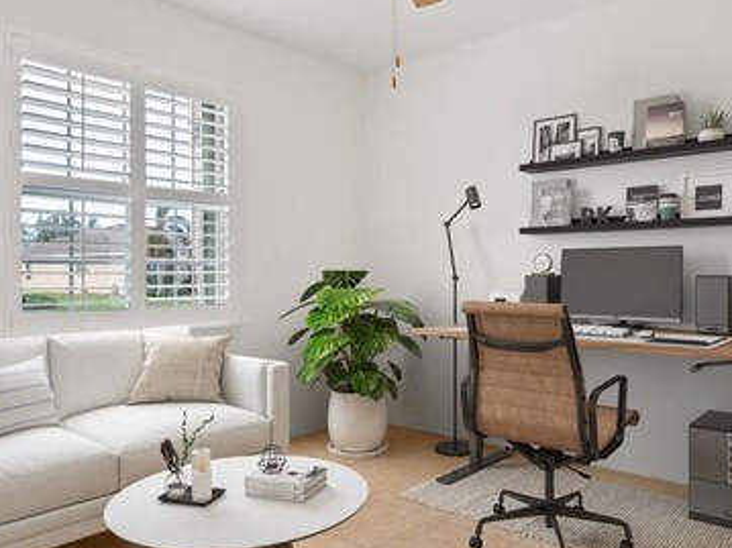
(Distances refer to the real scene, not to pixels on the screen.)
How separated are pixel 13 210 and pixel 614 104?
3387 mm

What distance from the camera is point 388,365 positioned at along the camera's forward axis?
465cm

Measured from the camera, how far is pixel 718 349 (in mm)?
2648

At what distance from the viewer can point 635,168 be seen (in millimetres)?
3647

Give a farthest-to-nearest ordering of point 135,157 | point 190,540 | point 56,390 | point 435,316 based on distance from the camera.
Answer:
point 435,316
point 135,157
point 56,390
point 190,540

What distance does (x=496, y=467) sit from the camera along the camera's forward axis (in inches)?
149

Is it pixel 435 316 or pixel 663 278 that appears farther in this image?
pixel 435 316

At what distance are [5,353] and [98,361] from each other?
0.42m

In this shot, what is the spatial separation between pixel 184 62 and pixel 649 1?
285 centimetres

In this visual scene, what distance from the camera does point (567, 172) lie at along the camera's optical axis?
3939 millimetres

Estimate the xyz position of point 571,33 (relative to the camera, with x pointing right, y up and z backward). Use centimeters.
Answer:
(132, 153, -393)

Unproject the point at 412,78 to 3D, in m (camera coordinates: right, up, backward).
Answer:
(0.38, 1.51, -4.86)

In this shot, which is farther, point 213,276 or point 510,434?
point 213,276

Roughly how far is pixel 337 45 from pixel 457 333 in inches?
91.9

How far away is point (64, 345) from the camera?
10.9ft

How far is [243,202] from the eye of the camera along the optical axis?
14.5ft

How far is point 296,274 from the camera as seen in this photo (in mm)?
4733

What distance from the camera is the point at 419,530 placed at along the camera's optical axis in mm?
2956

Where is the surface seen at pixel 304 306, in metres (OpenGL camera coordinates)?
(-0.43, -0.24, -4.75)

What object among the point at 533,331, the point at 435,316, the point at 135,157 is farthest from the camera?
the point at 435,316

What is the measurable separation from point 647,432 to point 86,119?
3.66 metres

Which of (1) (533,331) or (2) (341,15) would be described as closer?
(1) (533,331)

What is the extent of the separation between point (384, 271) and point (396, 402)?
40.6 inches
